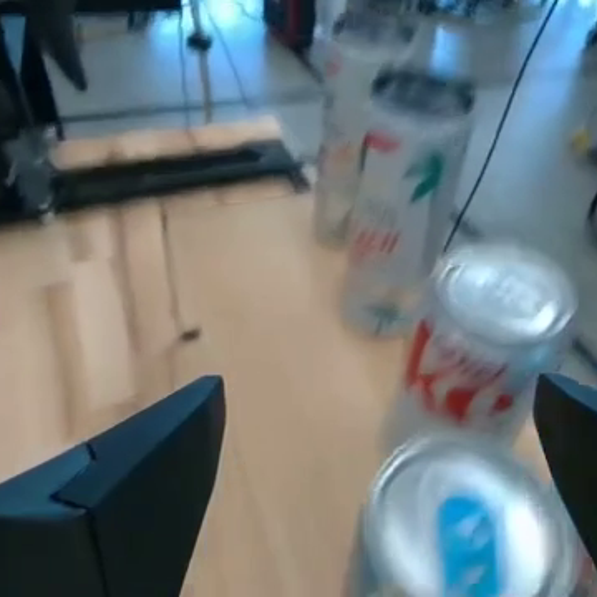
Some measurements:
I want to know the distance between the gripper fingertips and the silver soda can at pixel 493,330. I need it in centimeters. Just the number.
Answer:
10.8
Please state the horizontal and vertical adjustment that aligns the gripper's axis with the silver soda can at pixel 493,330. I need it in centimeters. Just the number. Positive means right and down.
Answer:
4.9, 2.6
